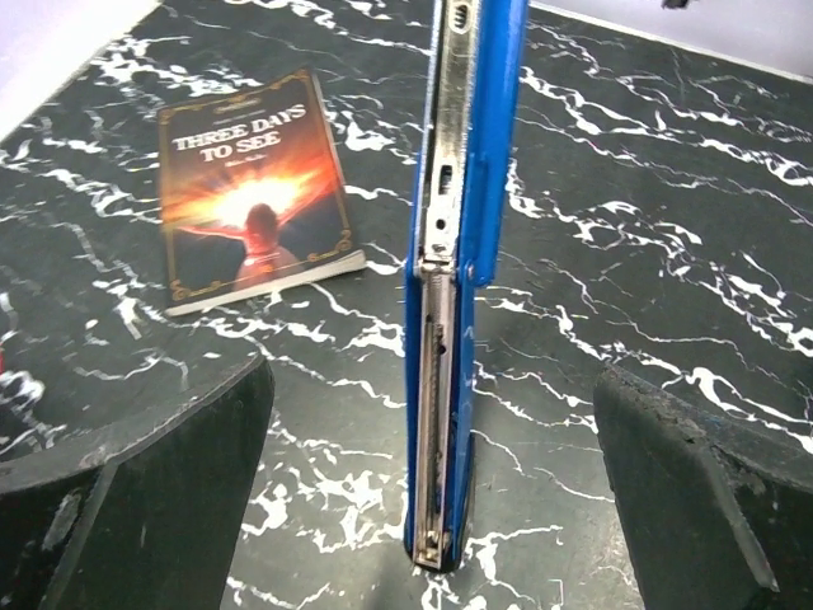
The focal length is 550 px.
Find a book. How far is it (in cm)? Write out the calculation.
Position in the image: (254, 210)
Endpoints: (161, 214), (340, 166)
Size in the image = √((340 − 161)² + (214 − 166)²) = 185 px
Actual size ≈ 14.4 cm
Distance = focal length × actual size ÷ size in the image = 550 × 14.4 ÷ 185 = 42.8 cm
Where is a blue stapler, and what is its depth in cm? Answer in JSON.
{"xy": [437, 361], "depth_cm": 20.1}
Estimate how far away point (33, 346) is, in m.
0.38
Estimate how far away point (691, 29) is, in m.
0.54
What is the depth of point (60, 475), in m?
0.07
